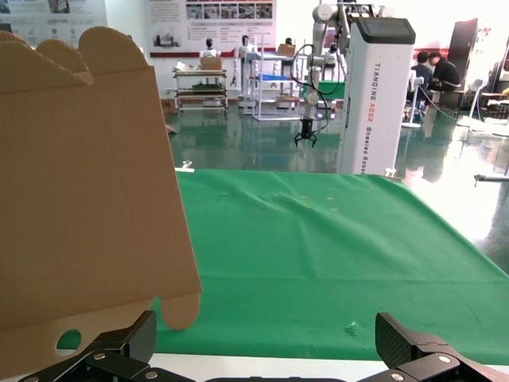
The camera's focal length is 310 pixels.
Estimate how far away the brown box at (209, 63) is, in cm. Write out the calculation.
Physical size ≈ 34.4 cm
Edges: (201, 63), (222, 63)
Size in pixels = 222 − 201 = 21 px
Depth = focal length × physical size / size in pixels = 310 × 34.4 / 21 = 507.8 cm
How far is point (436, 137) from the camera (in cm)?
457.6
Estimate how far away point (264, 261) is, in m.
0.469
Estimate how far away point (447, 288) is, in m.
0.418
